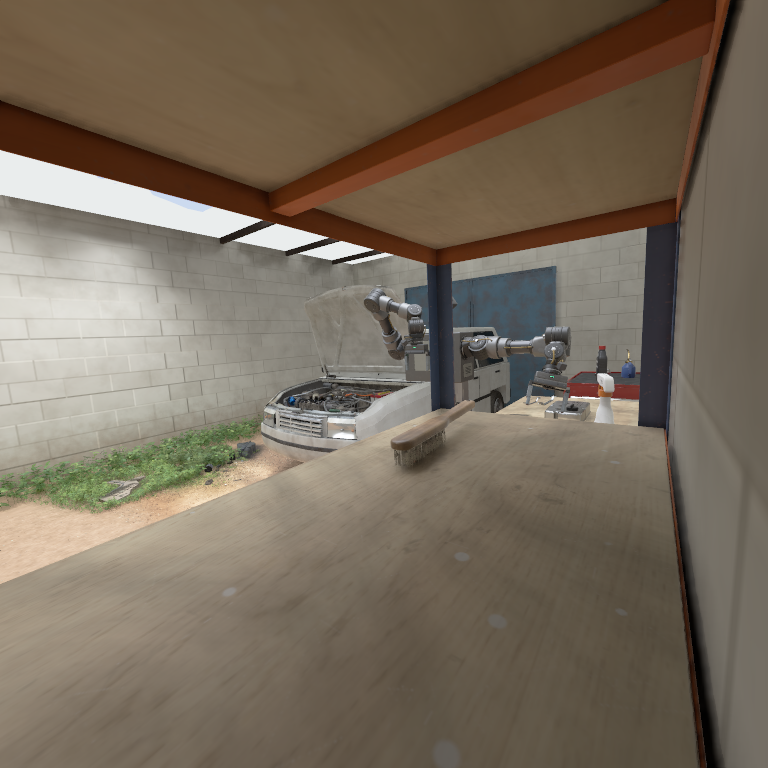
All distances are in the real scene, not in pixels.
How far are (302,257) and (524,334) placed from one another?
4.003m

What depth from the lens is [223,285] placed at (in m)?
5.139

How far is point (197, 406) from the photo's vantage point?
4910mm

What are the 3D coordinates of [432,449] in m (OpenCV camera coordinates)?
(0.069, 0.093, 0.498)

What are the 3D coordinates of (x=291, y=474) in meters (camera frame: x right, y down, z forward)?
(-0.115, 0.112, 0.437)

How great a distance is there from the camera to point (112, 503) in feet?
9.880

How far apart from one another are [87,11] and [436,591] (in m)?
0.381

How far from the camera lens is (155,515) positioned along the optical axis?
2.793m

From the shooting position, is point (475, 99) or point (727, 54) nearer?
point (727, 54)

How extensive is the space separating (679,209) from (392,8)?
1.508ft

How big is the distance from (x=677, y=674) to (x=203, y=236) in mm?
5836

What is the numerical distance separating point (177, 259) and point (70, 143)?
521.4 cm

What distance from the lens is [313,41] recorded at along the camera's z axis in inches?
8.28

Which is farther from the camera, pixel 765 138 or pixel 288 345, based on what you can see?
pixel 288 345

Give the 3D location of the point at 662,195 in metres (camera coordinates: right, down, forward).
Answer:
(0.390, -0.264, 0.493)

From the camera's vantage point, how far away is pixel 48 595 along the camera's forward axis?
0.786 feet

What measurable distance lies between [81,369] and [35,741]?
4.936 meters

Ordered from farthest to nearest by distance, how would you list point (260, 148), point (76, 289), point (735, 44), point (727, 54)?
point (76, 289) > point (260, 148) > point (727, 54) > point (735, 44)

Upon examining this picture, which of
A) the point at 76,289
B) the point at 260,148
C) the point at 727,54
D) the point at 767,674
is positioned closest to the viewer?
the point at 767,674

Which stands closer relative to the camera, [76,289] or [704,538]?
[704,538]

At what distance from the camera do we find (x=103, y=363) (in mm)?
4048

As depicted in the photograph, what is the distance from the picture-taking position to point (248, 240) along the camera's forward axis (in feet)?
17.290

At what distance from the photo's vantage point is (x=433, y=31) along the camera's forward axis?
0.681 feet
